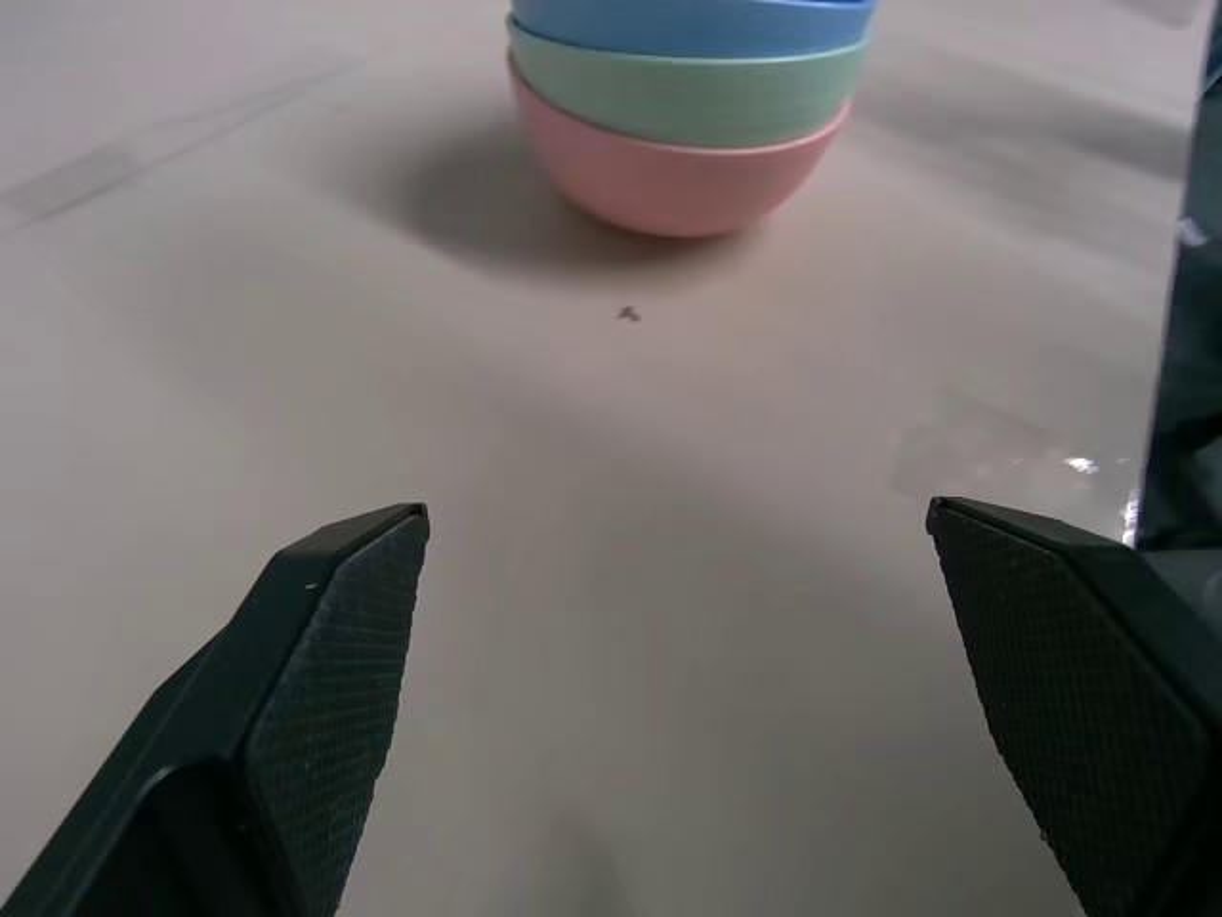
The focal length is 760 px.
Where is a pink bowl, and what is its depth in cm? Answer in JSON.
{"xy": [690, 191], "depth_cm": 26.3}
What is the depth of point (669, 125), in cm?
24.1
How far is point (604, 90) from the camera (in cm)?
23.7
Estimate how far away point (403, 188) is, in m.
0.32
